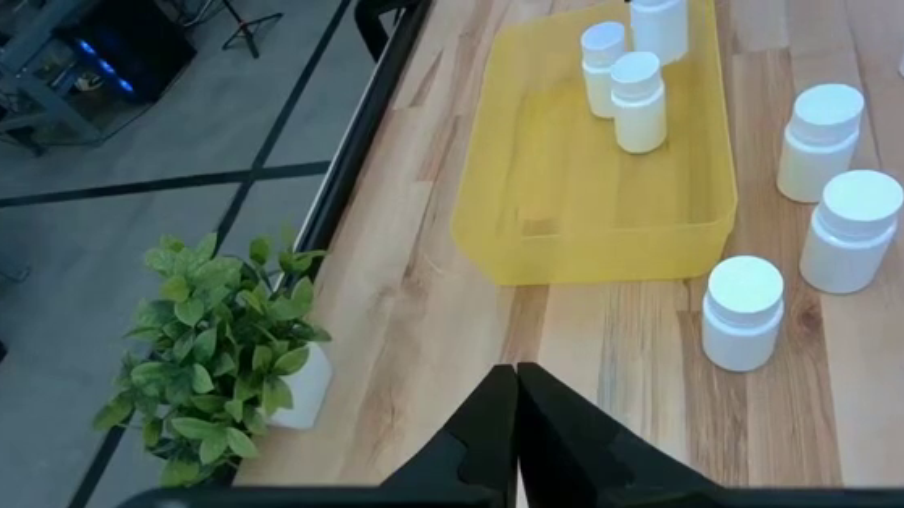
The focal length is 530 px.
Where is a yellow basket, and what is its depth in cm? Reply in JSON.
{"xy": [578, 211], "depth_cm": 42.6}
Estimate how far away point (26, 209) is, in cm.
255.7
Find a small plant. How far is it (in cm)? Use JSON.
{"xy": [227, 330], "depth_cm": 32.2}
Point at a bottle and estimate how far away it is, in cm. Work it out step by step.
Position in the image: (822, 130)
Edge pixels: (799, 201), (838, 85)
Size in pixels = √((838 − 799)² + (201 − 85)²) = 122 px
Physical size ≈ 7.6 cm
Distance = focal length × physical size / size in pixels = 530 × 7.6 / 122 = 33.0 cm
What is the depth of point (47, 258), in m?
2.23
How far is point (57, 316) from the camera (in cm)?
197.7
